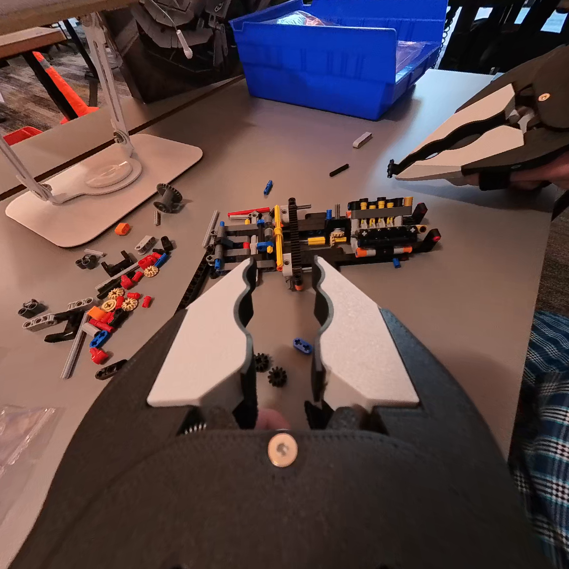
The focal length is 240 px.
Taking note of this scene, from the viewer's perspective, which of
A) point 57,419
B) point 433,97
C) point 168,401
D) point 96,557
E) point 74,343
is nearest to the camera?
point 96,557

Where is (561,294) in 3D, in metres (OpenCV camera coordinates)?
(1.159, 0.041, 0.998)

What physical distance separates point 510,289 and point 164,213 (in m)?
0.352

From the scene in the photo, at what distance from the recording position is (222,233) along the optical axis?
23.0 centimetres

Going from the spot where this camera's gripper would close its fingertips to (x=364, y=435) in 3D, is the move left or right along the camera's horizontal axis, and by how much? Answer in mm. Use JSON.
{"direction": "right", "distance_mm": 17}

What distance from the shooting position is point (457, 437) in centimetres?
5.5

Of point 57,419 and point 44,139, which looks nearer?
point 57,419

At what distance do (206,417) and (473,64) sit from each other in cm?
251.4

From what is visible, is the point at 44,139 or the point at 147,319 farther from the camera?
the point at 44,139

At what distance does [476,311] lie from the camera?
0.187 meters

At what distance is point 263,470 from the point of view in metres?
0.046

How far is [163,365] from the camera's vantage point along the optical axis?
0.233 ft

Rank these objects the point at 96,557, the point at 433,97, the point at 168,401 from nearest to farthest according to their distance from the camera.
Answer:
the point at 96,557 → the point at 168,401 → the point at 433,97

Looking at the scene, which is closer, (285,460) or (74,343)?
(285,460)

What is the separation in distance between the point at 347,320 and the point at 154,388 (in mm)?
64

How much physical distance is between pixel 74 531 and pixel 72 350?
0.198 meters

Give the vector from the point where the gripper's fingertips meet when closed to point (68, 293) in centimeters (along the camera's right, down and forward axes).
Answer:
(-20.4, 2.4, 7.4)

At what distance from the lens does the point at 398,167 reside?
0.263 meters

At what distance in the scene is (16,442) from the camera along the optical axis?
157 mm

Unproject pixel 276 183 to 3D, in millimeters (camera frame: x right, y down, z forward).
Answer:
(-10, -128, 303)

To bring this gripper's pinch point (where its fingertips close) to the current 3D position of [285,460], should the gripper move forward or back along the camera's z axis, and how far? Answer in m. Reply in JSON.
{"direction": "back", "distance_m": 0.100}

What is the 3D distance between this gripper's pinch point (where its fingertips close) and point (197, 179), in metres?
0.241

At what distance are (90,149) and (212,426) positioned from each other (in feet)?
1.695

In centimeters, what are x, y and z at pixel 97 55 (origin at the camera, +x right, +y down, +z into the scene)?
(-21.5, -26.3, 27.3)

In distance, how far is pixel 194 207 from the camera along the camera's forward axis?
288mm

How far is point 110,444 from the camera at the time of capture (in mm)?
54

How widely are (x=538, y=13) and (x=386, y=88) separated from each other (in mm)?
2123
